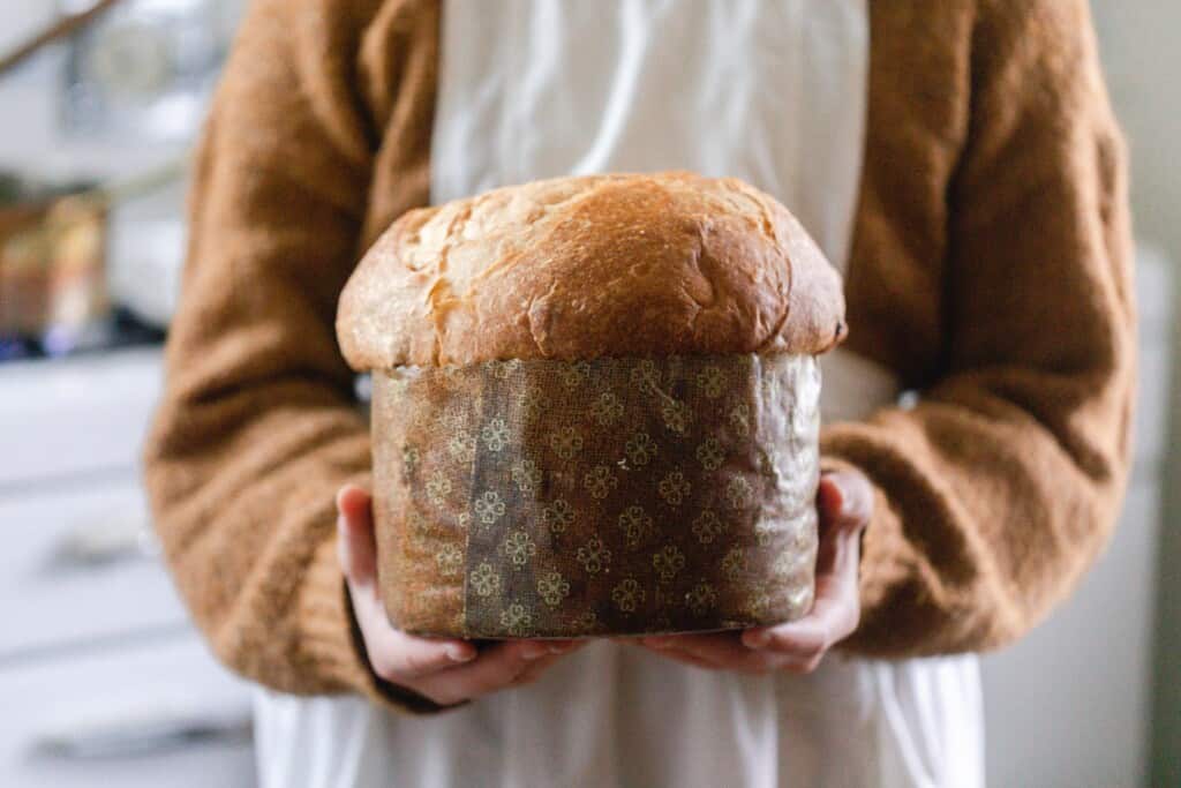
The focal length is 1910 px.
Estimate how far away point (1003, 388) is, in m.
0.922
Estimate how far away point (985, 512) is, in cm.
89.5
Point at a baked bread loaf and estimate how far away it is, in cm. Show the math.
Pixel: (595, 406)
Endpoints: (376, 505), (840, 297)
Span in the image = √((840 - 376)² + (505 - 297)²) = 508 px
Real span ≈ 19.1 cm
Distance = focal length × real span / span in the image = 1910 × 19.1 / 508 = 71.8 cm
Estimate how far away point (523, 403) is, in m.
0.712
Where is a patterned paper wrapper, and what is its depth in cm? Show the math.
Pixel: (595, 495)
Endpoints: (376, 505), (815, 485)
Span in the image = √((815 - 376)² + (505 - 485)²) = 439 px
Real span ≈ 16.6 cm
Distance = focal length × real span / span in the image = 1910 × 16.6 / 439 = 72.2 cm
